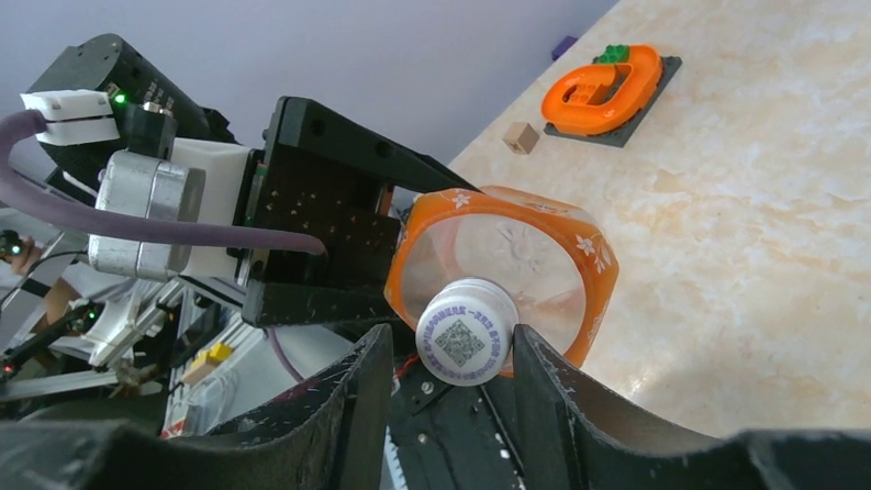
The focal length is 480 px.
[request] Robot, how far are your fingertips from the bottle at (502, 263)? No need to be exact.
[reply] 5 cm.
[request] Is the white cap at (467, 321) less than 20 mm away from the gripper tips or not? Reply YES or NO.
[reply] YES.
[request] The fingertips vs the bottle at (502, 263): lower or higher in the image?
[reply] Lower.
